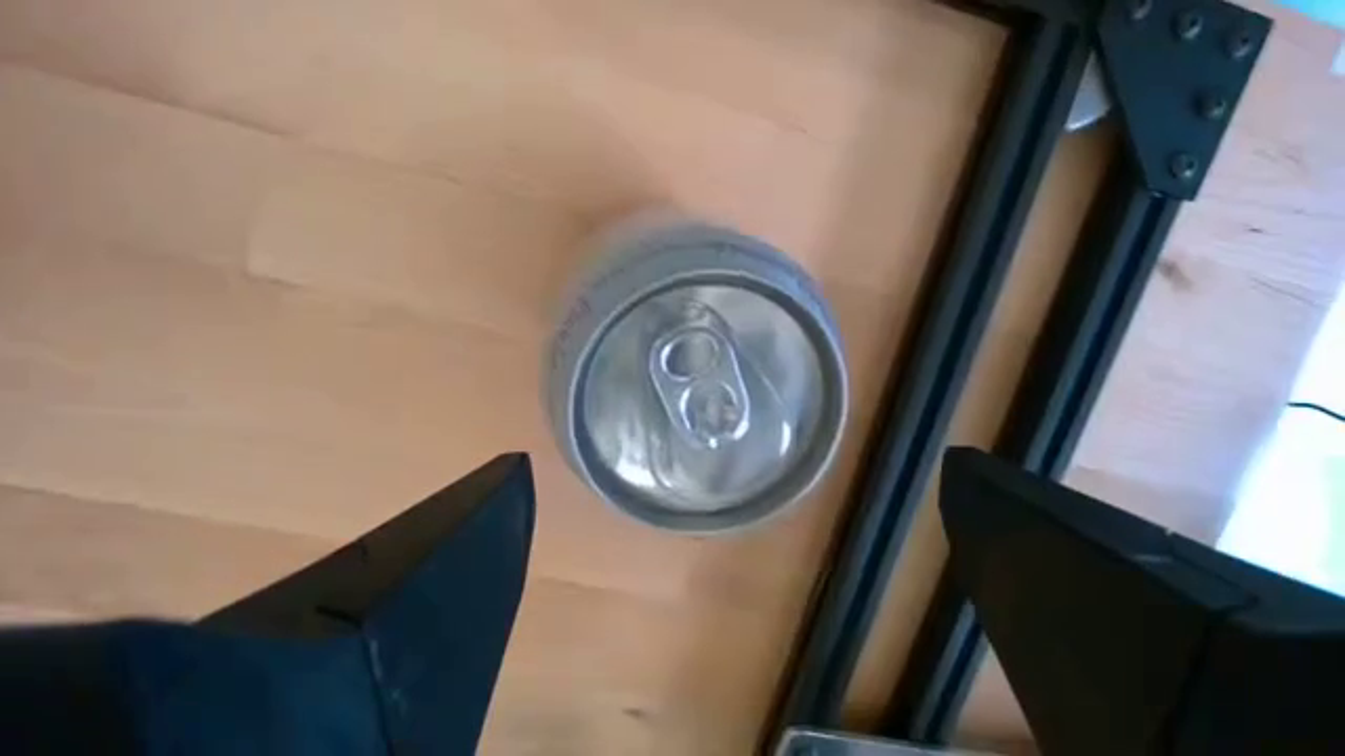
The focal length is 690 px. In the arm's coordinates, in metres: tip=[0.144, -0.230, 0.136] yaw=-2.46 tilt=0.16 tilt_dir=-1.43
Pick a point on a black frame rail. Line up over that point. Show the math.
Black frame rail: pixel (957, 358)
Spot straight below the gripper: (668, 339)
Gap right in the picture ≈ 0.106 m
Gap up in the picture ≈ -0.006 m
Picture right, in the arm's axes = (cos(yaw), sin(yaw)) = (cos(-2.46), sin(-2.46)) = (-0.777, -0.630)
Picture up, in the arm's axes = (-sin(yaw), cos(yaw)) = (0.630, -0.777)
Move = gap right × picture right + gap up × picture up = 0.106 × (-0.777, -0.630) + (-0.006) × (0.630, -0.777) = (-0.086, -0.062) m
Goal = tip + move = (0.144, -0.230) + (-0.086, -0.062) = (0.058, -0.292) m
Length of the move = √((-0.086)² + (-0.062)²) = 0.106 m
Lined up before the move (within 0.02 m)? 0.106 ≥ 0.02, so no
